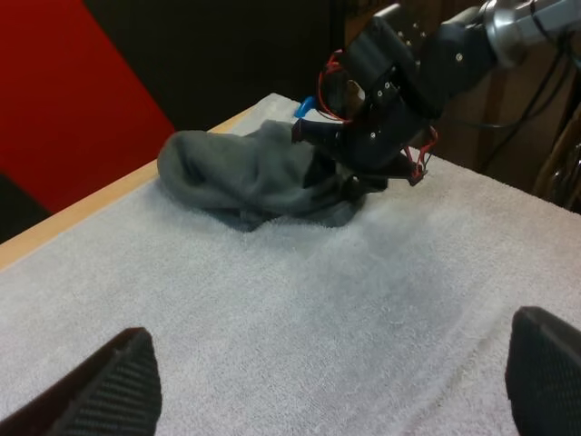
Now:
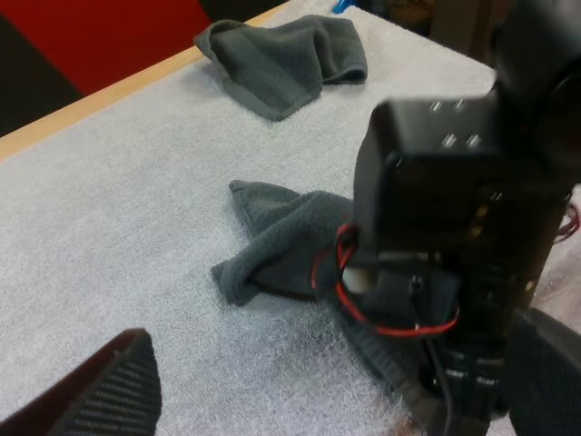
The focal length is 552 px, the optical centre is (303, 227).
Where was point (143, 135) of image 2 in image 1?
[109, 257]
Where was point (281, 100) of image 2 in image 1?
[251, 209]
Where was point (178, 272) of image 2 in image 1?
hidden
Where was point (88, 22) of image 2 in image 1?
[46, 135]
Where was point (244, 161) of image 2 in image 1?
[217, 278]
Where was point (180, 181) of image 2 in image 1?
[150, 305]
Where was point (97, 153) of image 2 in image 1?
[59, 281]
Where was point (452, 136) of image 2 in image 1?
moved
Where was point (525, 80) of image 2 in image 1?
moved
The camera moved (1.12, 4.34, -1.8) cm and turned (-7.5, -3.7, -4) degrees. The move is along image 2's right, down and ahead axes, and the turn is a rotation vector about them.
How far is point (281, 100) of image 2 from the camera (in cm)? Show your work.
Match in image 1: (251, 209)
Lens distortion: small
Without the rotation = (251, 209) rotated by (7.5, 3.7, 4) degrees = (290, 134)
Disparity in y = 134 - 100 = 34 px
Pixels from centre = 134 - 227 = -93 px
Depth = (focal length · move down - pixels from centre · move ahead) / disparity = (552 · 4.34 - (-93) · (-1.8)) / 34 = (2395.68 - 167.4) / 34 = 2228.28 / 34 = 65.5 cm
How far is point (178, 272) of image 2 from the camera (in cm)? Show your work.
Match in image 1: hidden, so can't triangulate
Depth by eye ≈ 49.9 cm
